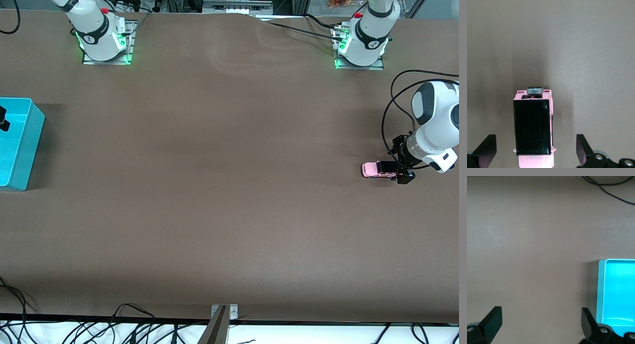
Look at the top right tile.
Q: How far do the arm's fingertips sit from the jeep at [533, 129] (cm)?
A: Approximately 1.2 cm.
